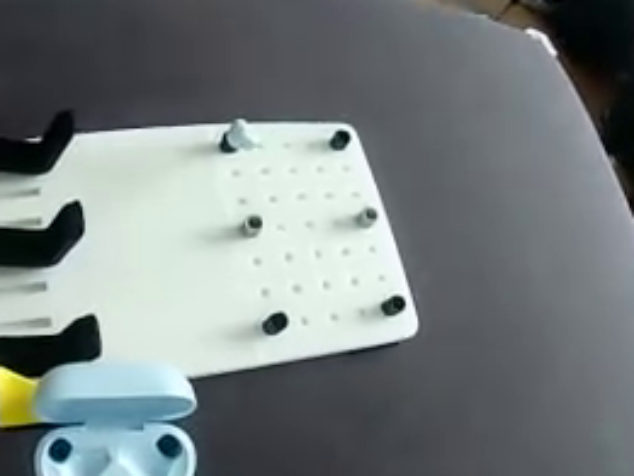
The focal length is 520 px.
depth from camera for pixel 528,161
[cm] It's roughly 46.6 cm from the lens.
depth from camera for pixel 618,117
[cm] It's roughly 174.5 cm from the lens.
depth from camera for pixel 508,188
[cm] It's roughly 43.4 cm from the lens.
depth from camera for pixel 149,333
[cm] It's roughly 25.7 cm from the lens.
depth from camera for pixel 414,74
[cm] It's roughly 44.9 cm from the lens.
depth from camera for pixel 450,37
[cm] It's roughly 50.8 cm from the lens.
